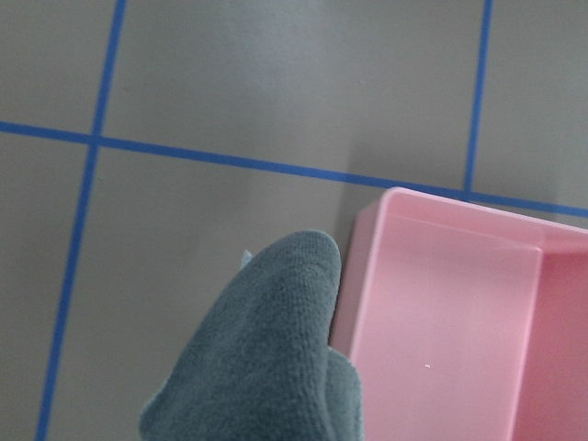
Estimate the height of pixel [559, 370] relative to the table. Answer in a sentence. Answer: Its height is 4.8 centimeters.
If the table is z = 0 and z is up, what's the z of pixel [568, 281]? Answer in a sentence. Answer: It's 4.1 centimeters up.
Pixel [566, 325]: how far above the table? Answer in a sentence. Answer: Its height is 4.7 centimeters.
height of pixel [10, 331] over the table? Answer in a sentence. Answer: It's 0.0 centimeters up.
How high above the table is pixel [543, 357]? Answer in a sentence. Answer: Its height is 2.4 centimeters.
